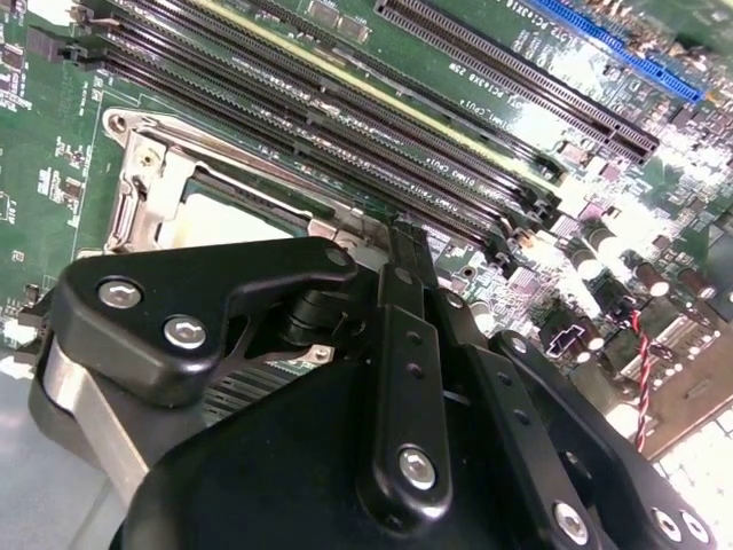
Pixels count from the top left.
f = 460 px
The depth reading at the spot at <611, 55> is 5.0 inches.
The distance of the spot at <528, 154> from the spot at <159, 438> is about 4.9 inches.
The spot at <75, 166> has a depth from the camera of 5.9 inches.
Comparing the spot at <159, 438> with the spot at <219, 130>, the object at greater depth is the spot at <219, 130>.
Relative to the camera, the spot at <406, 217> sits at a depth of 6.1 inches.
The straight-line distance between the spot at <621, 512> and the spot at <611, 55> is 4.6 inches.
